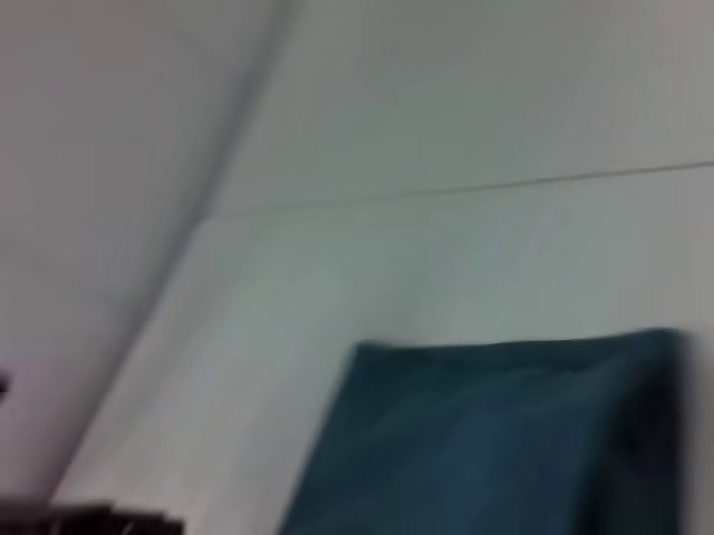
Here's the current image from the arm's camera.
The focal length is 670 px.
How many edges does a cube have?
A cube has twelve edges.
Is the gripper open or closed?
Can't tell from this view
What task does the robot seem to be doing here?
It seems to be handling or folding a piece of fabric, though the blurry view makes this uncertain.
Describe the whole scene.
The view is blurry and dim, with a dark teal, fabric-like item at the bottom against a pale surface. A thin line runs across the pale surface, and a greyish area lies beyond a slanted edge on the left. Small dark shapes show at the left edge and in the bottom left corner.
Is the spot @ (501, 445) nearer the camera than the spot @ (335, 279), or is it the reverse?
Going with the spot @ (501, 445).
